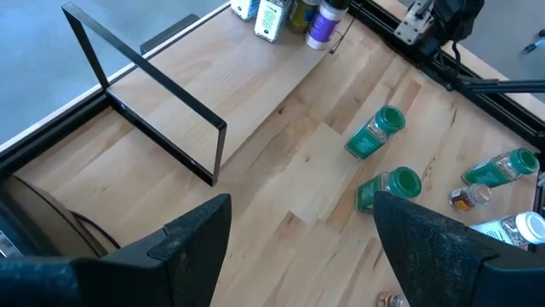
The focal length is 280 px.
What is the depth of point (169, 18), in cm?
155.6
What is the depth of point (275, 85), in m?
0.465
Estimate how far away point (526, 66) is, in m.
2.377
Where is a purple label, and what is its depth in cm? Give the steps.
Location: (322, 29)
Opposite edges: (317, 41), (327, 19)
Size in the image = sqrt((327 - 317)^2 + (41 - 19)^2) = 24 px
Actual size ≈ 4.1 cm
Distance = focal length * actual size / size in the image = 280 * 4.1 / 24 = 47.8 cm
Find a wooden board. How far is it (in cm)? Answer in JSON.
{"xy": [307, 260], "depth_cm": 40.3}
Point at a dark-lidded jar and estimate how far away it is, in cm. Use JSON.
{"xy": [385, 124], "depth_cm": 41.3}
